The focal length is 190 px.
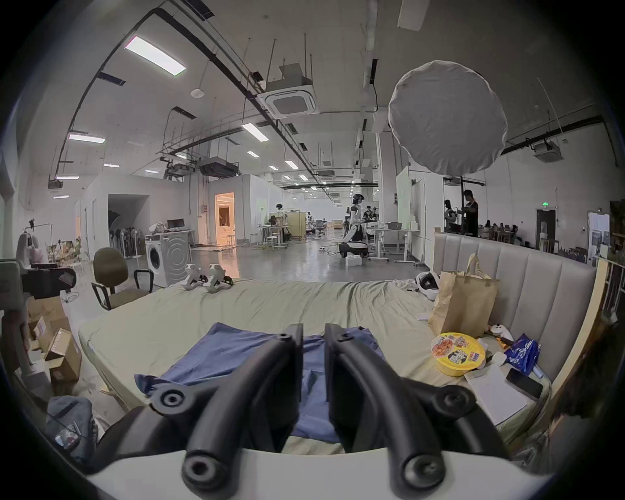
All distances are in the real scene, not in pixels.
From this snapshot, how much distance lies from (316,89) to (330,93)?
500mm

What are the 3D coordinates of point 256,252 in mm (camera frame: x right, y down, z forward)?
(-1795, 53, 5740)

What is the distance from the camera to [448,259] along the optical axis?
93.8 centimetres

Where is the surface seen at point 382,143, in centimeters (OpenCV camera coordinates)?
(248.6, -380.1, 558.2)

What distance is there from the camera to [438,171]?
1098mm

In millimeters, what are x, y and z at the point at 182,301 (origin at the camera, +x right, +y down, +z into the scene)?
(-774, 305, 904)

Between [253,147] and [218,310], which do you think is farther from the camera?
[253,147]

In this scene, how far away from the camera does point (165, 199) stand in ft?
19.327

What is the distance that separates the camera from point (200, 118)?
5.068 metres

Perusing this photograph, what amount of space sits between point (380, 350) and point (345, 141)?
900.2 centimetres

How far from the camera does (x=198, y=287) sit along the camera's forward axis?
117.0 centimetres

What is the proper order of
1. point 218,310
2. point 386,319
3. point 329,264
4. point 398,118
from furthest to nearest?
1. point 329,264
2. point 398,118
3. point 218,310
4. point 386,319

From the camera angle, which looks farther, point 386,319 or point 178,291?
point 178,291

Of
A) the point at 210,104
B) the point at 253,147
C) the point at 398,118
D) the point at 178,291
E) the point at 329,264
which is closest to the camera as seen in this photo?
the point at 398,118

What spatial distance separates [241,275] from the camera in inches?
130.80

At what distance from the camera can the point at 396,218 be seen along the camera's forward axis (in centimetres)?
574.9

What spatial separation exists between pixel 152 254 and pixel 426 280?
351.4cm

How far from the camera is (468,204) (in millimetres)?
3214

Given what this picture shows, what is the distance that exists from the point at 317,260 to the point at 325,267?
760 mm

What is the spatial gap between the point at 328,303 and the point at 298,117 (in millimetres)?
7808

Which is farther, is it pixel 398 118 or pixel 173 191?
pixel 173 191

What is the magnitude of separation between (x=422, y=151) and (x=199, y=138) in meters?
8.746

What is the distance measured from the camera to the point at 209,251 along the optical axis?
6035 millimetres
